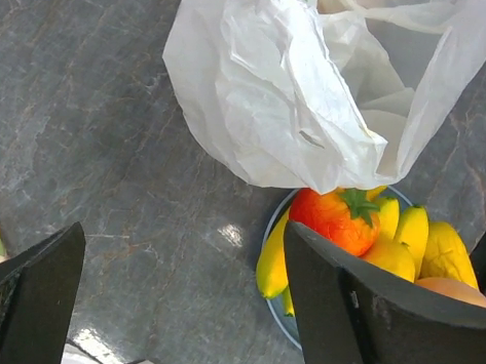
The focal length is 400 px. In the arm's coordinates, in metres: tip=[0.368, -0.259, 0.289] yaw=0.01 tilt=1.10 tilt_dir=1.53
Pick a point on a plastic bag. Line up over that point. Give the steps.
Plastic bag: at (327, 98)
Spot straight below the gripper: (159, 258)
Error right in the picture ~ 0.067 m
Error up in the picture ~ 0.062 m
Picture right, in the arm's axes = (cos(yaw), sin(yaw)) = (cos(0.01), sin(0.01)) = (1.000, 0.010)
Picture up, in the arm's axes = (-sin(yaw), cos(yaw)) = (-0.010, 1.000)
Move = error right * picture right + error up * picture up = 0.067 * (1.000, 0.010) + 0.062 * (-0.010, 1.000) = (0.066, 0.063) m
Goal = tip + move = (0.368, -0.259) + (0.066, 0.063) = (0.434, -0.196) m
Distance to move = sqrt(0.066**2 + 0.063**2) = 0.091 m
Lined up before the move (within 0.02 m)? 0.091 >= 0.02, so no
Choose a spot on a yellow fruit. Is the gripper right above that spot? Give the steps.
Yellow fruit: at (445, 257)
Spot straight below the gripper: (159, 258)
Error right in the picture ~ 0.272 m
Error up in the picture ~ -0.003 m
Picture right, in the arm's axes = (cos(yaw), sin(yaw)) = (cos(0.01), sin(0.01)) = (1.000, 0.010)
Picture up, in the arm's axes = (-sin(yaw), cos(yaw)) = (-0.010, 1.000)
Move = error right * picture right + error up * picture up = 0.272 * (1.000, 0.010) + (-0.003) * (-0.010, 1.000) = (0.272, 0.000) m
Goal = tip + move = (0.368, -0.259) + (0.272, 0.000) = (0.640, -0.259) m
Distance to move = sqrt(0.272**2 + 0.000**2) = 0.272 m
Lined up (within 0.02 m)? 0.272 >= 0.02, so no
